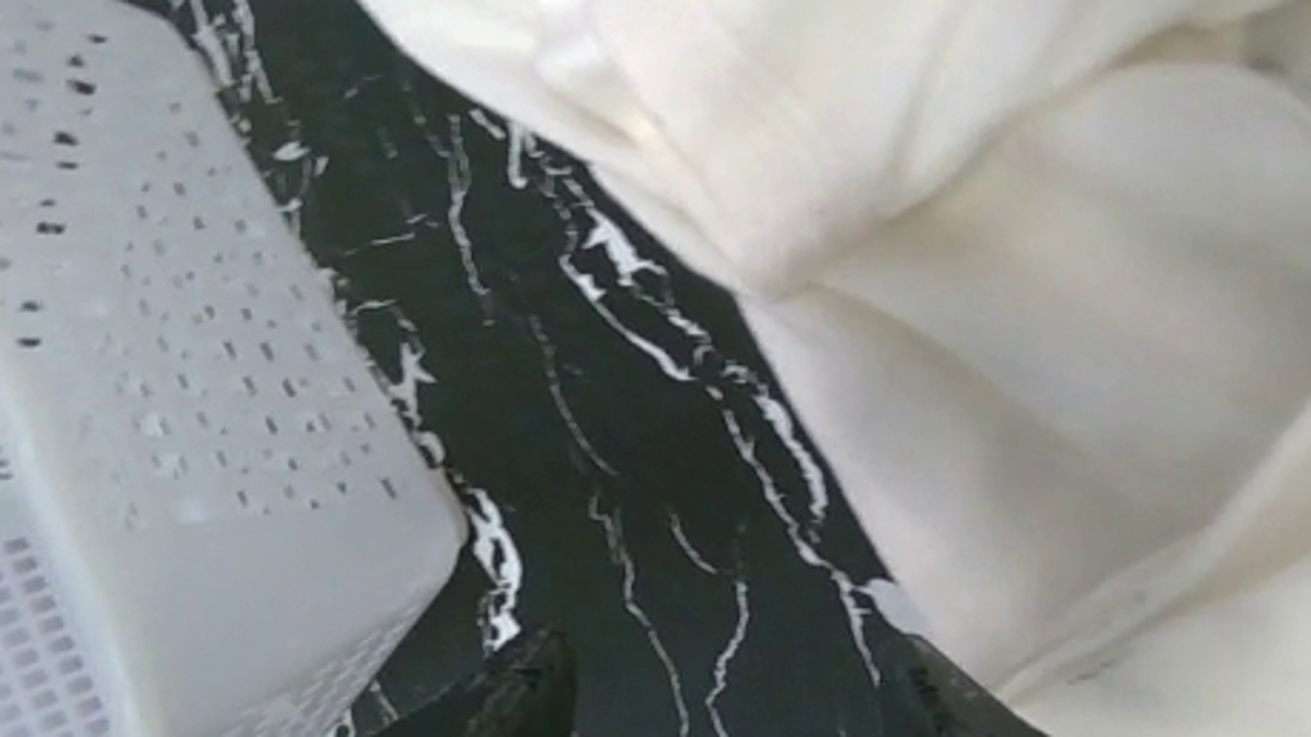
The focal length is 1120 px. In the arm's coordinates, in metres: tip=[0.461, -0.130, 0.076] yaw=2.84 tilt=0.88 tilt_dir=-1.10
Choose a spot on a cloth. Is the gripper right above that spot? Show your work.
Cloth: at (1155, 181)
Spot straight below the gripper: (957, 551)
Gap right in the image ≈ 0.032 m
Gap up in the image ≈ 0.062 m
Image right, in the arm's axes = (cos(yaw), sin(yaw)) = (cos(2.84), sin(2.84)) = (-0.955, 0.297)
Image up, in the arm's axes = (-sin(yaw), cos(yaw)) = (-0.297, -0.955)
Move = gap right × image right + gap up × image up = 0.032 × (-0.955, 0.297) + 0.062 × (-0.297, -0.955) = (-0.049, -0.050) m
Target = tip + move = (0.461, -0.130) + (-0.049, -0.050) = (0.412, -0.180) m
Length of the move = √((-0.049)² + (-0.050)²) = 0.070 m
Lined up (within 0.02 m)? 0.070 ≥ 0.02, so no
